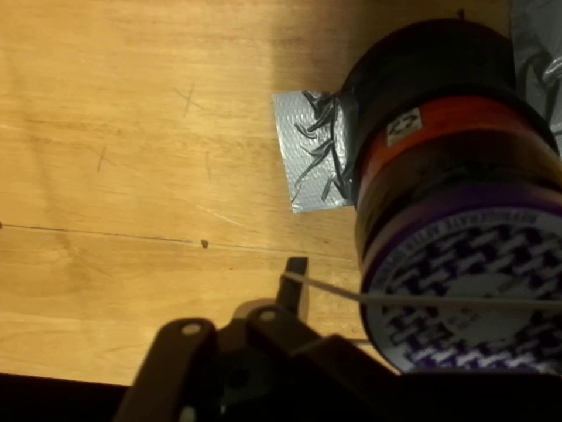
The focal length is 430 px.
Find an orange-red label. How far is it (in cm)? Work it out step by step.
Position in the image: (446, 116)
Edge pixels: (365, 158), (515, 112)
Size in pixels = sqrt((515 - 365)^2 + (158 - 112)^2) = 157 px
True size: about 5.4 cm
Depth = focal length * true size / size in pixels = 430 * 5.4 / 157 = 14.8 cm
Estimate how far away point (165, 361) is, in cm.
9.5
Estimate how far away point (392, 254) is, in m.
0.110
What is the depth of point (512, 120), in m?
0.143
